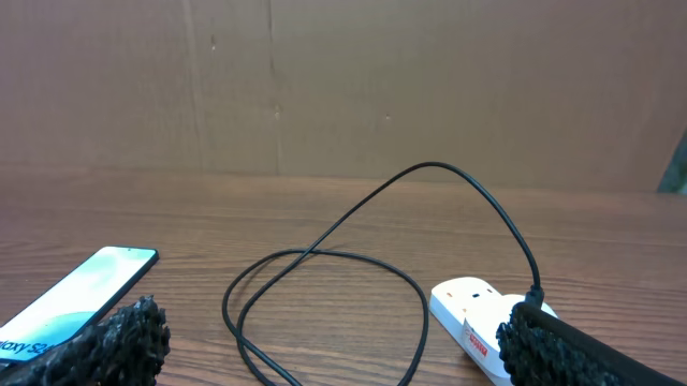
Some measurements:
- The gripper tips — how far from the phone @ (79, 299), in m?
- 0.367 meters
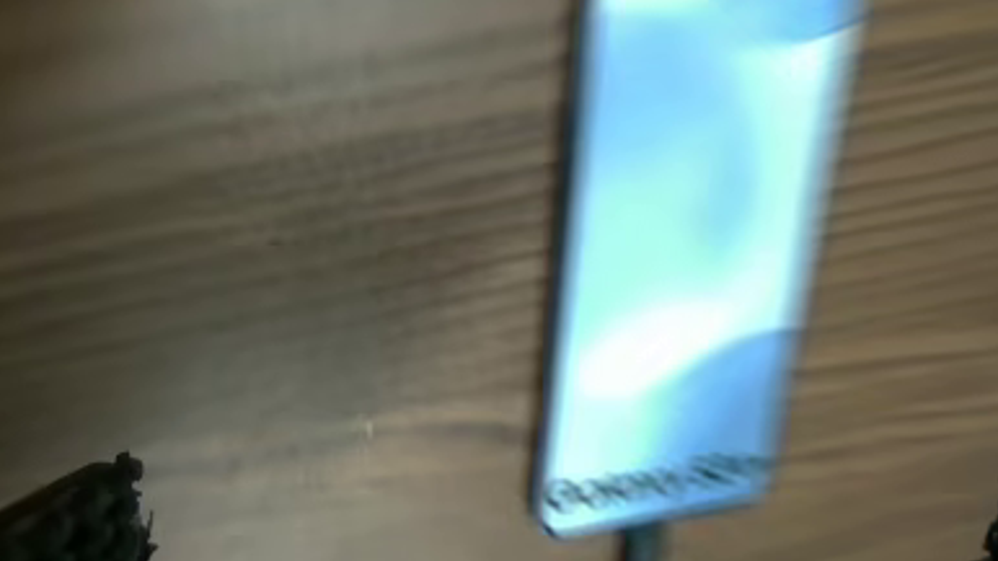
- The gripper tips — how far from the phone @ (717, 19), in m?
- 0.137 meters
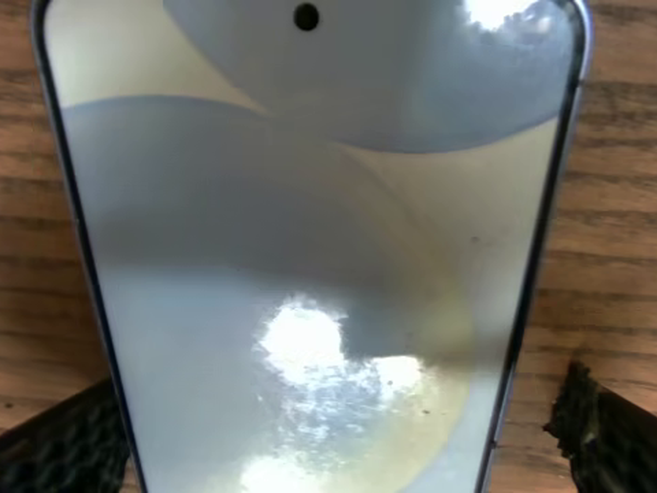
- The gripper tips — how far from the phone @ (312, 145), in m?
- 0.055 meters
